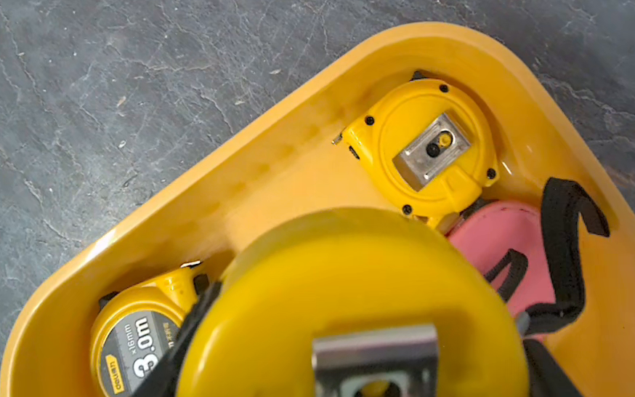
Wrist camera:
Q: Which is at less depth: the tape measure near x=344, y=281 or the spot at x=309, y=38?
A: tape measure near x=344, y=281
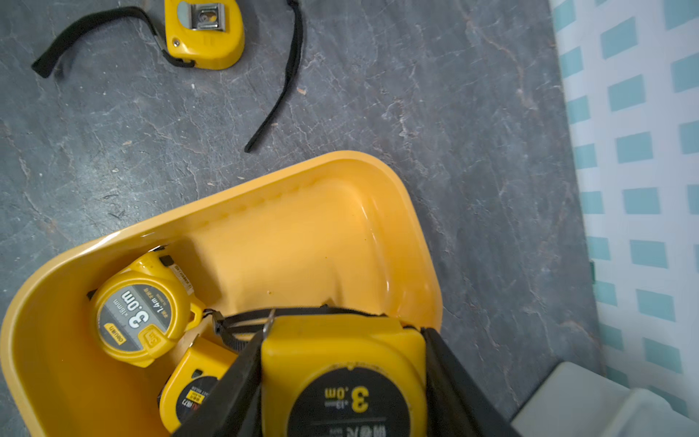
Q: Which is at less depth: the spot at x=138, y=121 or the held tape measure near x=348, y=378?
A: held tape measure near x=348, y=378
